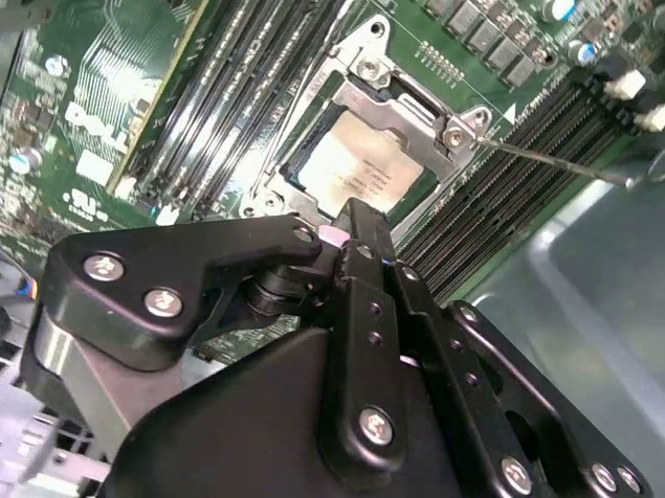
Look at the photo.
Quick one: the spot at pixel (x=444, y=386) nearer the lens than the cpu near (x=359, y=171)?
yep
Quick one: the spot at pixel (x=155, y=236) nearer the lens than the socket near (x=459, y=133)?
yep
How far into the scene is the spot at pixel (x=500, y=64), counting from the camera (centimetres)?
15.9 cm
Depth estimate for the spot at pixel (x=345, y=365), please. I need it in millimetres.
72 mm
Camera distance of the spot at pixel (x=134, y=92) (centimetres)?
16.8 cm
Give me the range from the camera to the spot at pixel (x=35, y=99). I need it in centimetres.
16.8 cm
